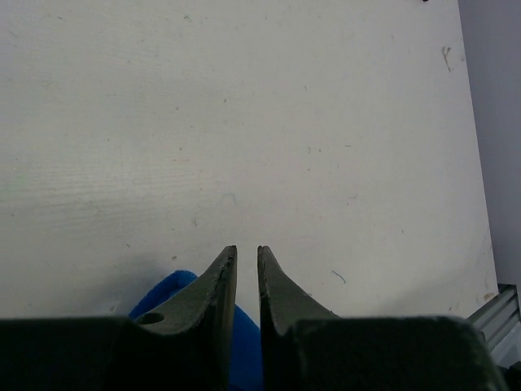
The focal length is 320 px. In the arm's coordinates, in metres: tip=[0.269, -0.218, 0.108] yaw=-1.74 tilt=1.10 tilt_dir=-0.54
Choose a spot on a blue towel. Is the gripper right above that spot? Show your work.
Blue towel: pixel (176, 283)
Going straight down, the gripper lands at: (173, 247)
Offset right in the picture ≈ 0.001 m
Offset up in the picture ≈ -0.024 m
Picture right, in the arm's axes = (cos(yaw), sin(yaw)) = (cos(-1.74), sin(-1.74)) = (-0.168, -0.986)
Picture up, in the arm's axes = (-sin(yaw), cos(yaw)) = (0.986, -0.168)
Move = offset right × picture right + offset up × picture up = 0.001 × (-0.168, -0.986) + (-0.024) × (0.986, -0.168) = (-0.024, 0.003) m
Goal = tip + move = (0.269, -0.218) + (-0.024, 0.003) = (0.245, -0.215) m
Length of the move = √((-0.024)² + 0.003²) = 0.024 m
Lined up (within 0.02 m)? 0.024 ≥ 0.02, so no
